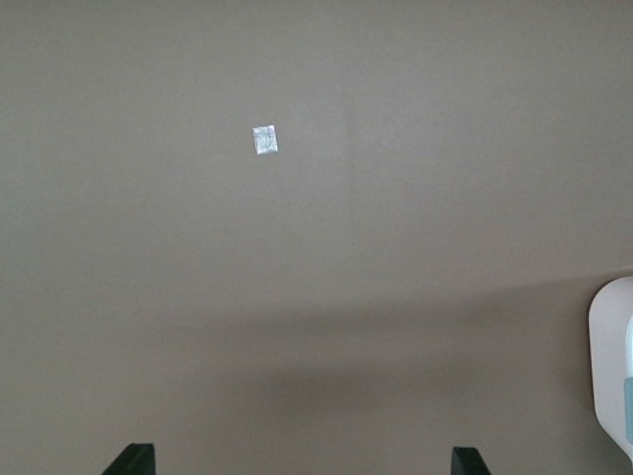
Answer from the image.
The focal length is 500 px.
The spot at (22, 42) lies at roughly 58 cm from the camera.
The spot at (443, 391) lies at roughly 58 cm from the camera.
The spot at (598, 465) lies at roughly 56 cm from the camera.
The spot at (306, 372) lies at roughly 59 cm from the camera.
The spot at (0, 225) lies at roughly 59 cm from the camera.
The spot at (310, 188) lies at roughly 57 cm from the camera.
